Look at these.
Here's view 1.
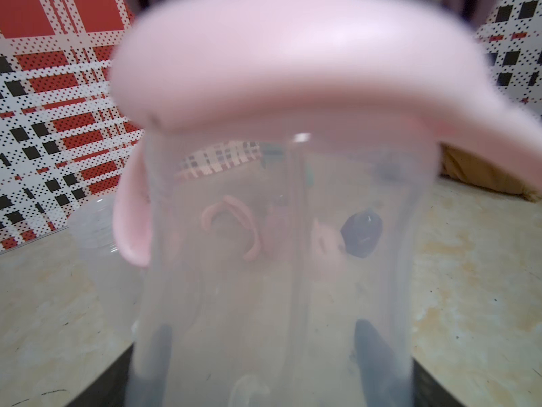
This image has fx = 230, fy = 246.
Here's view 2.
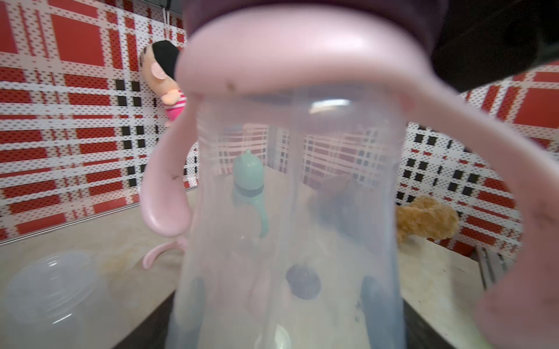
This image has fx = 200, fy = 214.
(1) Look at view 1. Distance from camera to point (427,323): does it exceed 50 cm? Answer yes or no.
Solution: no
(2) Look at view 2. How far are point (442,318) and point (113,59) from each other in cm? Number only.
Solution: 79.3
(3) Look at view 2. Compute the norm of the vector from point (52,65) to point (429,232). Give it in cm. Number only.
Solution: 81.4
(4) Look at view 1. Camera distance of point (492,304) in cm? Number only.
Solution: 22.3
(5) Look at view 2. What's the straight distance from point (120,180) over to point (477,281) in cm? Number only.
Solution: 86.0
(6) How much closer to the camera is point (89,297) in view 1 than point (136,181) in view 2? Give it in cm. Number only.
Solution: 26.1
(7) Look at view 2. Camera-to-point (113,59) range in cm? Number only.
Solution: 43.4
